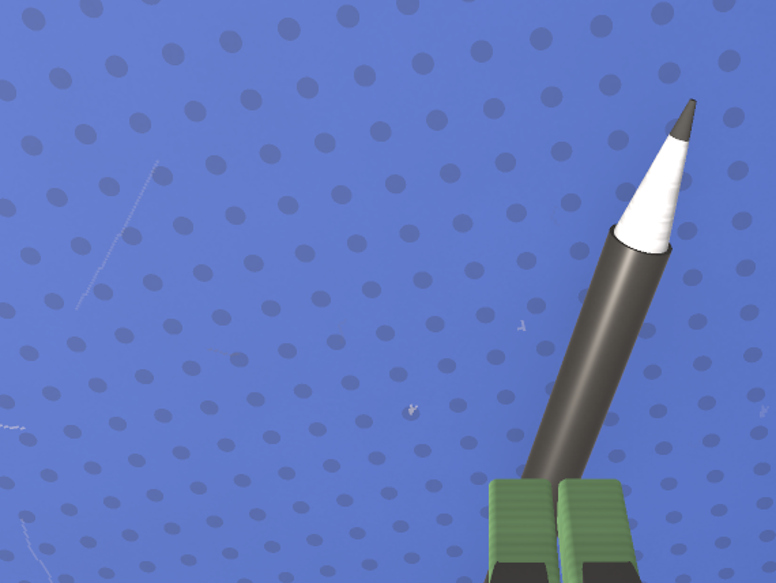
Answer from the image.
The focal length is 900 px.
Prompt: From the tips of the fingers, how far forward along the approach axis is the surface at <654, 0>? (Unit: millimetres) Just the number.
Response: 23

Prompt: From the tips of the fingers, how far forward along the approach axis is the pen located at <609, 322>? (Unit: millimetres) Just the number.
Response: 14

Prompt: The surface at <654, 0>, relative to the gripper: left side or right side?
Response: right

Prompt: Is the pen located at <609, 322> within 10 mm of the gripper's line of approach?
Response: No

